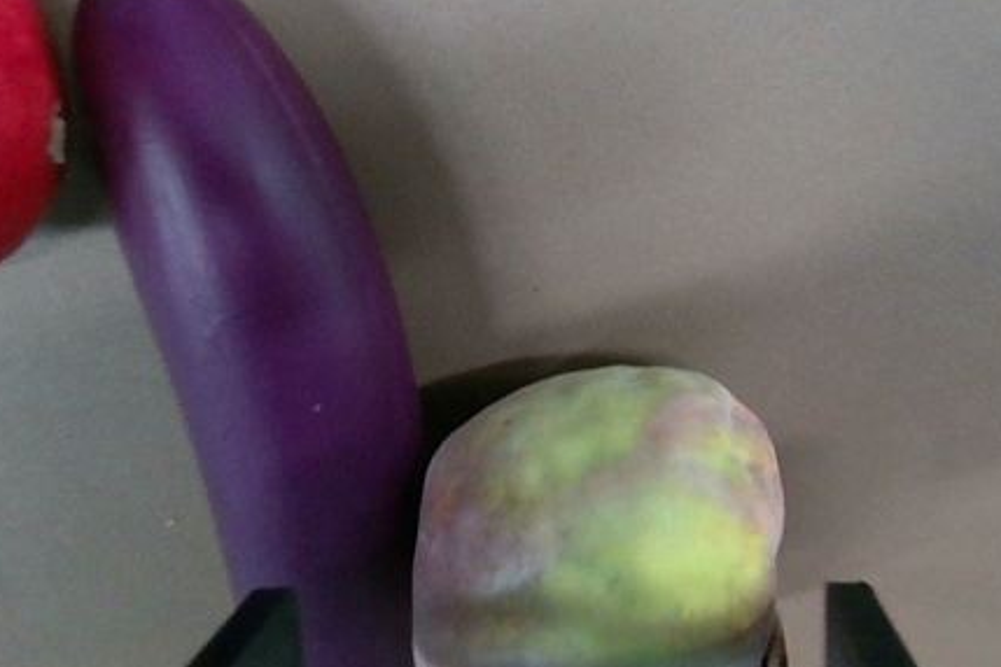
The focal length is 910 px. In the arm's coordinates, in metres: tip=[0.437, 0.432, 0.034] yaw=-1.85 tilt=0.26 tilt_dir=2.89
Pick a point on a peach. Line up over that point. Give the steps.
Peach: pixel (600, 588)
Spot straight below the gripper: (564, 605)
Gap right in the picture ≈ 0.007 m
Gap up in the picture ≈ 0.020 m
Picture right, in the arm's axes = (cos(yaw), sin(yaw)) = (cos(-1.85), sin(-1.85)) = (-0.276, -0.961)
Picture up, in the arm's axes = (-sin(yaw), cos(yaw)) = (0.961, -0.276)
Move = gap right × picture right + gap up × picture up = 0.007 × (-0.276, -0.961) + 0.020 × (0.961, -0.276) = (0.017, -0.012) m
New position = tip + move = (0.437, 0.432) + (0.017, -0.012) = (0.454, 0.420) m
Length of the move = √(0.017² + (-0.012)²) = 0.021 m
Lined up before the move (within 0.02 m)? 0.021 ≥ 0.02, so no
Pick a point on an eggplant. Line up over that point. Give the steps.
Eggplant: pixel (257, 369)
Spot straight below the gripper: (564, 605)
Gap right in the picture ≈ -0.048 m
Gap up in the picture ≈ 0.049 m
Picture right, in the arm's axes = (cos(yaw), sin(yaw)) = (cos(-1.85), sin(-1.85)) = (-0.276, -0.961)
Picture up, in the arm's axes = (-sin(yaw), cos(yaw)) = (0.961, -0.276)
Move = gap right × picture right + gap up × picture up = -0.048 × (-0.276, -0.961) + 0.049 × (0.961, -0.276) = (0.060, 0.033) m
New position = tip + move = (0.437, 0.432) + (0.060, 0.033) = (0.497, 0.465) m
Length of the move = √(0.060² + 0.033²) = 0.068 m
Lined up before the move (within 0.02 m)? 0.068 ≥ 0.02, so no
